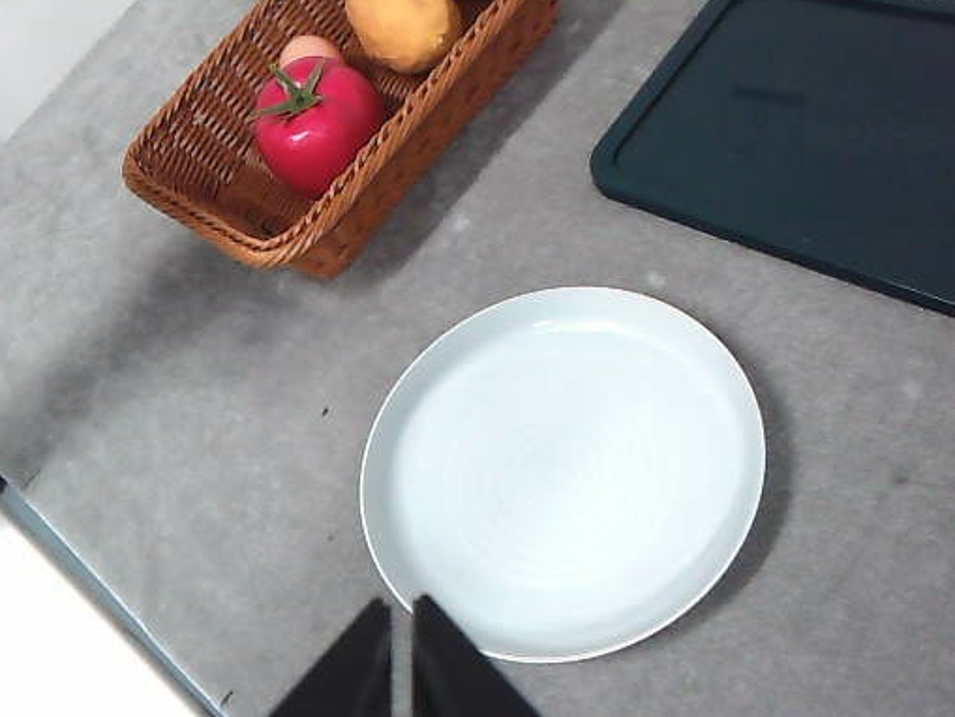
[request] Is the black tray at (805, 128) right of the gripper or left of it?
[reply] right
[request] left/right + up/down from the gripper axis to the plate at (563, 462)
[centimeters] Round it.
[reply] 8 to the right and 9 down
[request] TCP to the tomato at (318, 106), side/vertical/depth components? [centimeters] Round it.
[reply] 5 to the left, 6 up and 41 forward
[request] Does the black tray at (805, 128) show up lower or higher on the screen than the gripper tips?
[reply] higher
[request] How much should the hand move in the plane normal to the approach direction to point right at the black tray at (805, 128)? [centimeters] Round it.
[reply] 20 to the right and 5 up
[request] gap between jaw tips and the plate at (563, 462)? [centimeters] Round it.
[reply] 29
